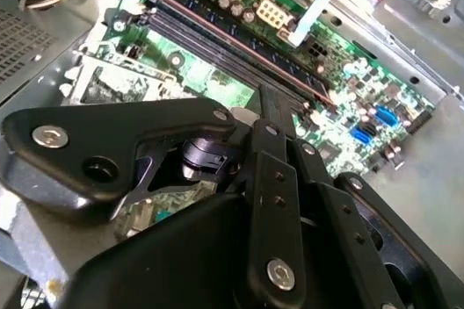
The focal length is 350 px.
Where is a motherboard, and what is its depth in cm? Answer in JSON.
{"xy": [206, 27], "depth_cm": 20.7}
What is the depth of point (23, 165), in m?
0.062
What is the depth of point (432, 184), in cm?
25.6
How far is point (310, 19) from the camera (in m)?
0.221
